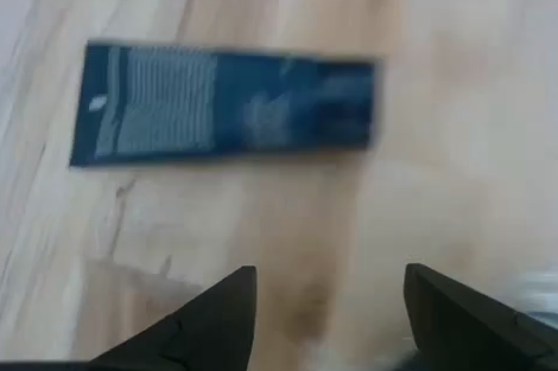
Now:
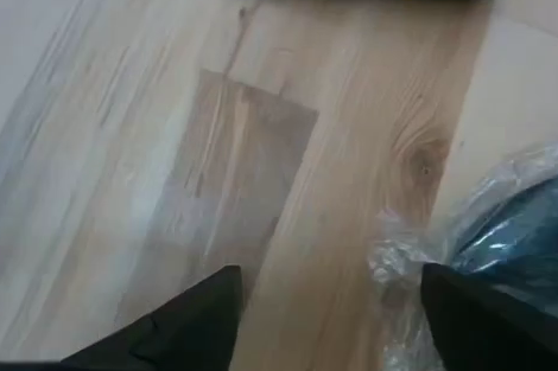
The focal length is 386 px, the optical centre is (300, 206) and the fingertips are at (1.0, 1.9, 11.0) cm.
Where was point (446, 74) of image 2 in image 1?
[327, 227]
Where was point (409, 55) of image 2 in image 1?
[288, 210]
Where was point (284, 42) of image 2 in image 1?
[163, 217]
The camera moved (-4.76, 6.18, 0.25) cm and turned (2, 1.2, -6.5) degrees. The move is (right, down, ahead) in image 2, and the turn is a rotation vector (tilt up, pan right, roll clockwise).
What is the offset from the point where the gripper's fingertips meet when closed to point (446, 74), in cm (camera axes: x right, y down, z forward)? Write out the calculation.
Match in image 1: (327, 227)
Lens distortion: small
Without the rotation = (327, 227) rotated by (-2, -1.2, 6.5) degrees = (316, 243)
Disparity in y = 243 − 74 = 169 px
Pixels from centre = 243 − 206 = 37 px
Depth = (focal length × move down − pixels from centre × move ahead) / disparity = (386 × 6.18 − 37 × 0.25) / 169 = (2385.48 − 9.25) / 169 = 2376.23 / 169 = 14.1 cm
Right of the camera = (x − centre x) × depth / focal length = (446 − 300) × 14.1 / 386 = 5.3 cm
Down from the camera = (y − centre y) × depth / focal length = (74 − 206) × 14.1 / 386 = -4.8 cm
From the fingertips = (right, down, depth) − fingertips = (5.3, -4.8, 14.1) − (1.0, 1.9, 11.0) = (4.3, -6.7, 3.1) cm
Is that point where the fingertips would close? no
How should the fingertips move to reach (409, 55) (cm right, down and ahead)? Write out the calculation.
Match in image 1: (288, 210)
Lens distortion: small
Without the rotation = (288, 210) rotated by (-2, -1.2, 6.5) degrees = (279, 222)
Disparity in y = 222 − 55 = 167 px
Pixels from centre = 222 − 206 = 16 px
Depth = (focal length × move down − pixels from centre × move ahead) / disparity = (386 × 6.18 − 16 × 0.25) / 167 = (2385.48 − 4) / 167 = 2381.48 / 167 = 14.3 cm
Right of the camera = (x − centre x) × depth / focal length = (409 − 300) × 14.3 / 386 = 4.0 cm
Down from the camera = (y − centre y) × depth / focal length = (55 − 206) × 14.3 / 386 = -5.6 cm
From the fingertips = (right, down, depth) − fingertips = (4.0, -5.6, 14.3) − (1.0, 1.9, 11.0) = (3.0, -7.5, 3.3) cm
Is that point where the fingertips would close? no
